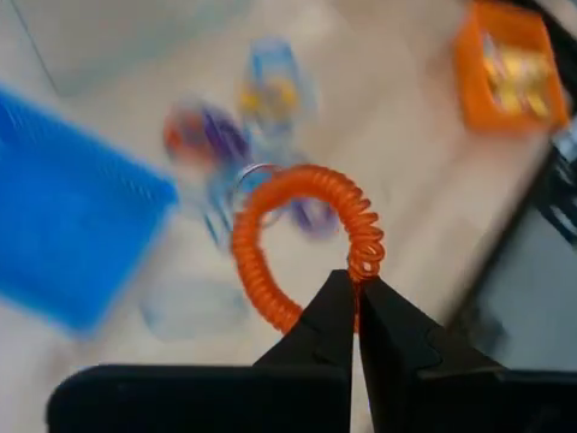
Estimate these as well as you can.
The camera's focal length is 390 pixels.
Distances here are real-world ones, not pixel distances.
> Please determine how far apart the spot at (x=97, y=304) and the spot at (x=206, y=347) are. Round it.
0.09 metres
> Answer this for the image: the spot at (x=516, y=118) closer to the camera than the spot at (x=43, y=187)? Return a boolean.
False
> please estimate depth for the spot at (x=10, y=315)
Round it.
0.28 metres
